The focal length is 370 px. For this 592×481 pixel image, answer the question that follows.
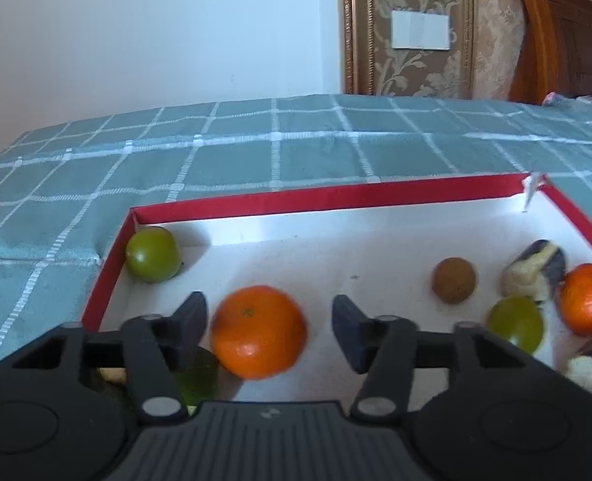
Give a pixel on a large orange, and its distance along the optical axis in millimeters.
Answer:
(258, 331), 146 millimeters

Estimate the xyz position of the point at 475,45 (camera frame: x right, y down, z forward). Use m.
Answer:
(0.484, -0.497, 0.781)

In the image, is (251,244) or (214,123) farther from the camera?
(214,123)

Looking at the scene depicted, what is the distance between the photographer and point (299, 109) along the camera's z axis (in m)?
0.48

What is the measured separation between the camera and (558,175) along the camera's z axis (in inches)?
13.04

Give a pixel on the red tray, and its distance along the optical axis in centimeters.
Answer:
(328,198), 24.2 centimeters

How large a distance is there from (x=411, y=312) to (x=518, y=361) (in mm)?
122

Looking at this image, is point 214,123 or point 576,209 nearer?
point 576,209

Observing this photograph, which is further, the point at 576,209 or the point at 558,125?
the point at 558,125

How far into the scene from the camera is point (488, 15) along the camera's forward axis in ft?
2.59

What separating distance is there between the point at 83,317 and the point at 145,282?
0.209 feet

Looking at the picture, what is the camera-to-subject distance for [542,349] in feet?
0.54

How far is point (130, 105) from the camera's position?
0.68m

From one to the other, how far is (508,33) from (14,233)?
4.054 ft

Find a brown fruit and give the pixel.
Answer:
(454,280)

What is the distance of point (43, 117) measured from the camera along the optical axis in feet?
2.05

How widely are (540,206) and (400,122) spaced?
0.781ft

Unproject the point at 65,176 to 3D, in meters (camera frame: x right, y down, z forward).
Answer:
(-0.256, -0.068, 0.347)

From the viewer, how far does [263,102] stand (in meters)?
0.52

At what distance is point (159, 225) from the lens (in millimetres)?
233

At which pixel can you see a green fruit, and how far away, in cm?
(153, 253), 20.1 cm
